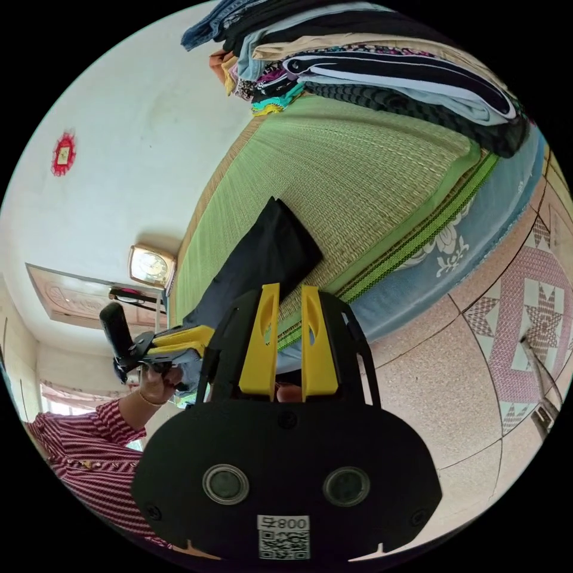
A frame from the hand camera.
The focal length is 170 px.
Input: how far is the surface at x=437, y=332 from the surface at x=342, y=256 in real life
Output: About 92.4 centimeters apart.
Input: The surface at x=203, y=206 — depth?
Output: 109.6 centimeters.
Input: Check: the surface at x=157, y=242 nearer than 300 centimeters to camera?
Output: yes
